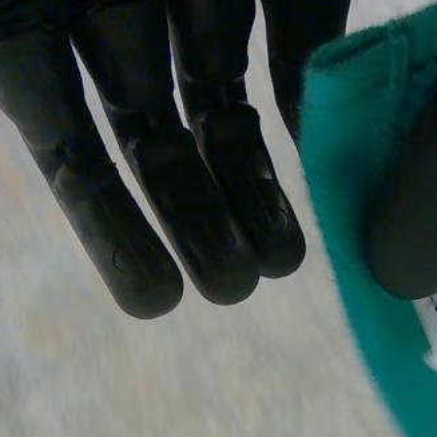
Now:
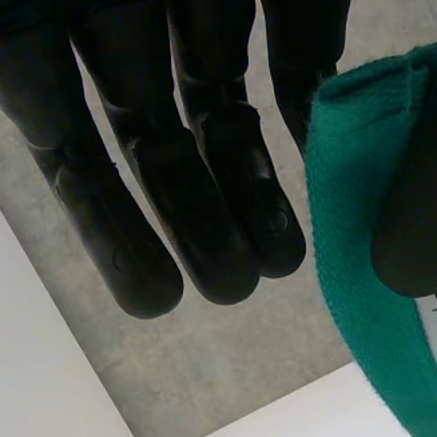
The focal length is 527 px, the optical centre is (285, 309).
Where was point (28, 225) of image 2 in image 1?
out of view
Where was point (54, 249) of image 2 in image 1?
out of view
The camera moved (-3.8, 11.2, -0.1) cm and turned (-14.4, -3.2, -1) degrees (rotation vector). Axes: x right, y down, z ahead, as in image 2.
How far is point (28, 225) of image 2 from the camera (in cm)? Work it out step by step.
In image 1: out of view, so can't triangulate
Estimated depth ~ 63.4 cm
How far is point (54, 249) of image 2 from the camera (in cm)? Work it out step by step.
In image 1: out of view, so can't triangulate
Estimated depth ~ 64.0 cm
